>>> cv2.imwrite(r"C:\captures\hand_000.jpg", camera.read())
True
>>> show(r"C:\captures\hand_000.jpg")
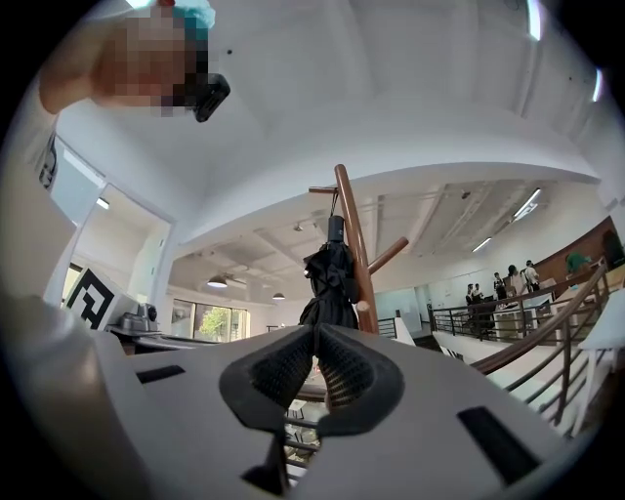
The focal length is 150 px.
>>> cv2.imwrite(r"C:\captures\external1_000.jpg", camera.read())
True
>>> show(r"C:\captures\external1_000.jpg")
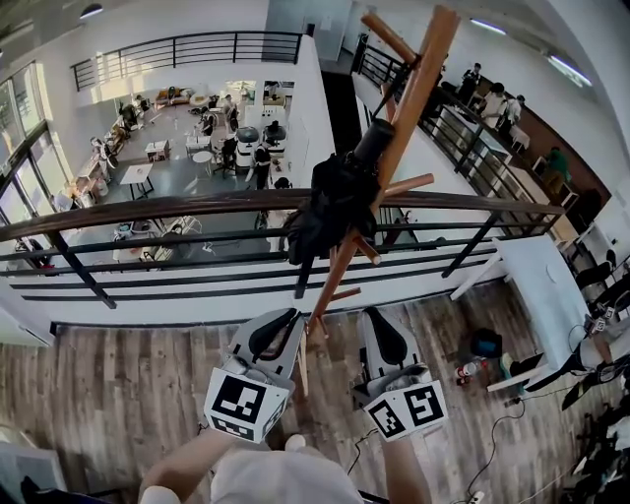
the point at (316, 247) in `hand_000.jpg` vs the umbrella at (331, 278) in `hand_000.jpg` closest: umbrella at (331, 278) in `hand_000.jpg`
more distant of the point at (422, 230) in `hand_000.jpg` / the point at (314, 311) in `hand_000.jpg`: point at (422, 230) in `hand_000.jpg`
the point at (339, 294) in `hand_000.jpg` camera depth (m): 0.24
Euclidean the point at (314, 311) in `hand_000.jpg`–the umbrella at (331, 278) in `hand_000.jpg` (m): 0.06
